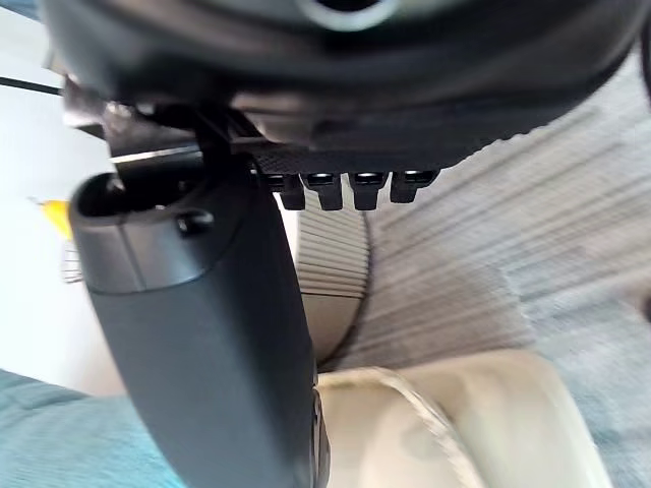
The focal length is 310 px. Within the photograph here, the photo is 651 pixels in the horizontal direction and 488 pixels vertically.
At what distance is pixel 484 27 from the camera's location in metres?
0.039

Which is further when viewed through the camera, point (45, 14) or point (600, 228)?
point (600, 228)

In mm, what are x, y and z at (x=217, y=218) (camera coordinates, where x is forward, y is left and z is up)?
(53, 20, 5)

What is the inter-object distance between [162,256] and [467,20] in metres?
0.055

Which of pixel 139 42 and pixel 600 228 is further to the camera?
pixel 600 228

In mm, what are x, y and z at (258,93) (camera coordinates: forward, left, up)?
(45, 11, 23)

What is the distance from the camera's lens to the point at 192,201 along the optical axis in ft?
0.165

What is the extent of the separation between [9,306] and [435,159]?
45.93 inches

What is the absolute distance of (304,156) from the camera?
7.1 cm

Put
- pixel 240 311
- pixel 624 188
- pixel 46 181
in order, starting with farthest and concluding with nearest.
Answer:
pixel 46 181 → pixel 624 188 → pixel 240 311

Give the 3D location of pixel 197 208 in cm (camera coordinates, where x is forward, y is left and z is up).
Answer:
(5.0, 2.2, 0.6)

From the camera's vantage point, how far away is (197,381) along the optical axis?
0.209 feet

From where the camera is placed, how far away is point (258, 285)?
0.214 feet

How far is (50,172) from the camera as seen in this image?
1.114 meters

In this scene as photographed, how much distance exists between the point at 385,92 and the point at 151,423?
8.4cm

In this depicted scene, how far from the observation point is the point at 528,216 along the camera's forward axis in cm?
56.3

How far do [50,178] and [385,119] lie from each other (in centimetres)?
150.0

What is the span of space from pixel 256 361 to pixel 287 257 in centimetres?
2.7

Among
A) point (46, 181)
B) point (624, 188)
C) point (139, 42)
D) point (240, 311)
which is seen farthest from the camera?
point (46, 181)

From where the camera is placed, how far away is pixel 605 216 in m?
0.494

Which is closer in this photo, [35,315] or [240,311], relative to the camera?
[240,311]

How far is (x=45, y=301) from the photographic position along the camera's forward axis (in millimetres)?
879
